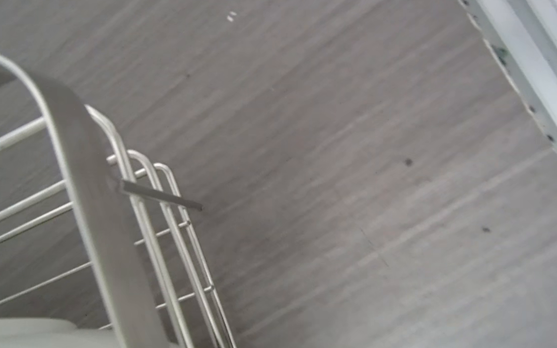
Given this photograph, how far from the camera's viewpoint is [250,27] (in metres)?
0.182

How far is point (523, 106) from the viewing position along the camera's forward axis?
0.161m

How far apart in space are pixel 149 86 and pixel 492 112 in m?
0.176

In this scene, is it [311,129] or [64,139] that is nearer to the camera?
[64,139]

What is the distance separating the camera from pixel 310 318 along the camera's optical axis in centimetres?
16.7

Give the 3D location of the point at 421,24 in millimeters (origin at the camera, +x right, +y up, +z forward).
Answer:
(69, 67, 170)

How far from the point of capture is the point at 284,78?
6.98 inches

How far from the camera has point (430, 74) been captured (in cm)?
16.7

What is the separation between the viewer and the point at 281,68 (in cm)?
17.8

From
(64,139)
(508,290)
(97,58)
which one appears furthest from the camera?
(97,58)

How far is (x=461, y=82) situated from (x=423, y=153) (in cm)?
3.6

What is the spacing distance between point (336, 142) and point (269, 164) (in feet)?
0.118

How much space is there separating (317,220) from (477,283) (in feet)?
0.263

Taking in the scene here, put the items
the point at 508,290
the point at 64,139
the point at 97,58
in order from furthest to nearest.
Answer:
the point at 97,58, the point at 508,290, the point at 64,139

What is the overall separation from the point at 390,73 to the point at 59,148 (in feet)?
0.494

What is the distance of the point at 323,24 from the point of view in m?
0.176

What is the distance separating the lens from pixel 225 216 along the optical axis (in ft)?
0.579

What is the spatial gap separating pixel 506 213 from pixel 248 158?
4.96 inches

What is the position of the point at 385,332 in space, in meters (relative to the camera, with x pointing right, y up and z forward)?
(0.053, -0.074, 0.161)

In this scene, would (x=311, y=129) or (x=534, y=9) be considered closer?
(x=311, y=129)

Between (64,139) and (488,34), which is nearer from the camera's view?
(64,139)

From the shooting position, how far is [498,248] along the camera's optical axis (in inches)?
6.21

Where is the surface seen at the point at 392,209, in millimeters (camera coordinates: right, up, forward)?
(56, -17, 165)
